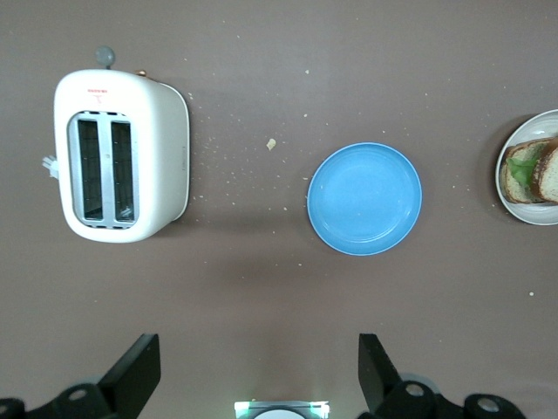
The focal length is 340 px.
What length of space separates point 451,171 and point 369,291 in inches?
10.45

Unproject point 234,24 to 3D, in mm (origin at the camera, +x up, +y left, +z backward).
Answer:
(304, 77, -539)

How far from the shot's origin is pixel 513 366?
686 mm

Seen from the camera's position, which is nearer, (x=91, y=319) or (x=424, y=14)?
(x=424, y=14)

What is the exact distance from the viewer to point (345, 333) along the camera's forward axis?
2.186 feet

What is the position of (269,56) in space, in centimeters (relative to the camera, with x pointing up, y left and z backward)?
(25.6, 2.0, -55.0)

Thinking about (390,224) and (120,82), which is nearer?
(120,82)

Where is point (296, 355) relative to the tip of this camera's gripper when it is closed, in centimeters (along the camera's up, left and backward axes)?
(-22.4, -4.1, -51.3)

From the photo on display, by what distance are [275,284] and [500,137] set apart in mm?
478

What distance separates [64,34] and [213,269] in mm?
462

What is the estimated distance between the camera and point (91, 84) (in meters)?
0.41

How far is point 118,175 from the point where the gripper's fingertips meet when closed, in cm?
37.5

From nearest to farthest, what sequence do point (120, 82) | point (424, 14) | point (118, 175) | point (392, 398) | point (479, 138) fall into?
point (392, 398), point (120, 82), point (118, 175), point (424, 14), point (479, 138)

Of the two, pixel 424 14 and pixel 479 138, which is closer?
pixel 424 14

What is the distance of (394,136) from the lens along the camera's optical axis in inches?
22.86

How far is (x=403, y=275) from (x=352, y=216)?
0.16 metres

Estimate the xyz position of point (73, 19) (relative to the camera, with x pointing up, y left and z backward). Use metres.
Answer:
(0.309, 0.333, -0.536)

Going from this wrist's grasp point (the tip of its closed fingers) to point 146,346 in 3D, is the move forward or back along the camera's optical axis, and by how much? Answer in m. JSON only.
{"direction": "back", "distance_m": 0.028}

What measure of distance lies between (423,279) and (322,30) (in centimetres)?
47.9

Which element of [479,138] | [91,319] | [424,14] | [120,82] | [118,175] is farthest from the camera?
[91,319]

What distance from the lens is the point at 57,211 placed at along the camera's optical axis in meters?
0.61

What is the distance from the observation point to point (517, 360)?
683 mm

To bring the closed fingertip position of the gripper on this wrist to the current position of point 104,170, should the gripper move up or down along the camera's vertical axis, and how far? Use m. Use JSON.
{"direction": "up", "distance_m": 0.117}

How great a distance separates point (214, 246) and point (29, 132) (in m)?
0.37

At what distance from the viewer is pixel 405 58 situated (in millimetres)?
552

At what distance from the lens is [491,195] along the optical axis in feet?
1.98

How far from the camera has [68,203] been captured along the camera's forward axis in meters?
0.44
